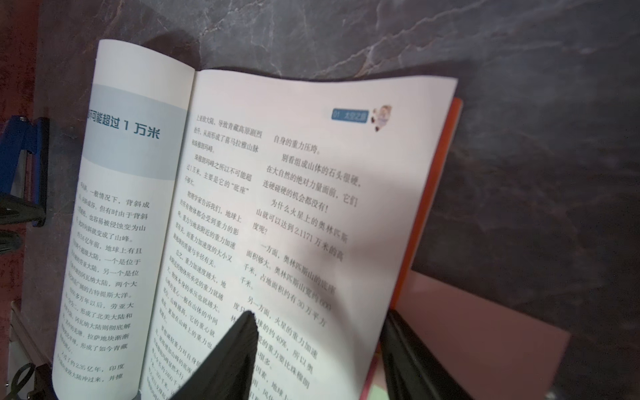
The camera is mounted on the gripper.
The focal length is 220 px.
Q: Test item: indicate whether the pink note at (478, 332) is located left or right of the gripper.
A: I'd say right.
